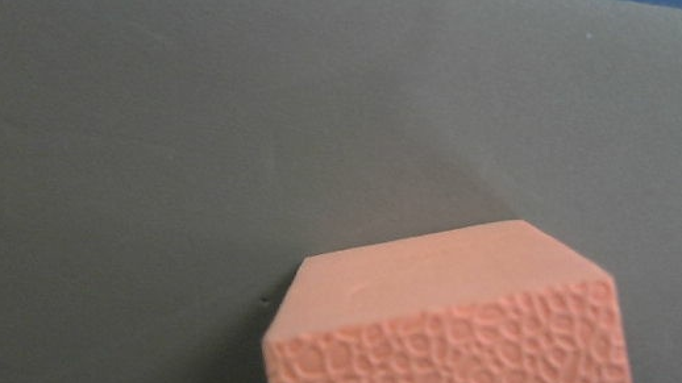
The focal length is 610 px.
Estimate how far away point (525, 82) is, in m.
0.17
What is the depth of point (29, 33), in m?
0.16
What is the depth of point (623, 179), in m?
0.17
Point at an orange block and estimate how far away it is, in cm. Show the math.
Pixel: (477, 332)
Opposite edges: (267, 331), (622, 331)
Span in pixels = 622 - 267 = 355 px
True span: about 6.1 cm
Distance from the camera = focal length * true span / span in pixels = 610 * 6.1 / 355 = 10.5 cm
